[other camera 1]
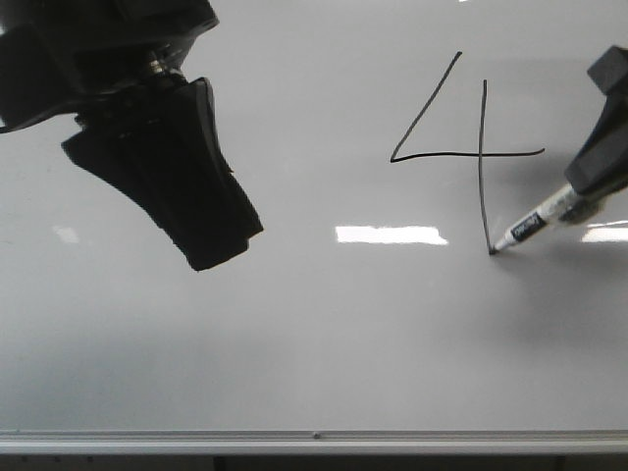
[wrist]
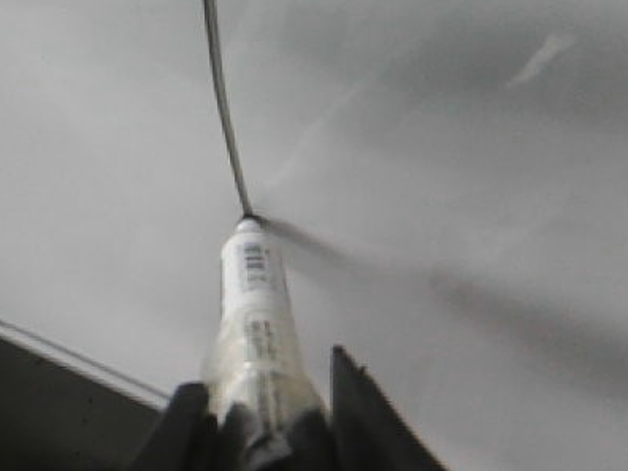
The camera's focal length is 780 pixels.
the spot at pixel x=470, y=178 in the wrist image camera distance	166 millimetres
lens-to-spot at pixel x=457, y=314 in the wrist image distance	200 millimetres
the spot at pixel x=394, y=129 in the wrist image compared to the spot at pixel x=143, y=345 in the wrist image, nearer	The spot at pixel x=394, y=129 in the wrist image
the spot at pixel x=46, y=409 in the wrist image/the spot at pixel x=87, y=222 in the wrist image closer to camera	The spot at pixel x=87, y=222 in the wrist image
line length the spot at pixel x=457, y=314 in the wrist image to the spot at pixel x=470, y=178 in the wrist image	47 millimetres
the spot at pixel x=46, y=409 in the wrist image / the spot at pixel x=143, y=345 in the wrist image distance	868 millimetres
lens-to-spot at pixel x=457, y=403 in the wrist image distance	227 millimetres
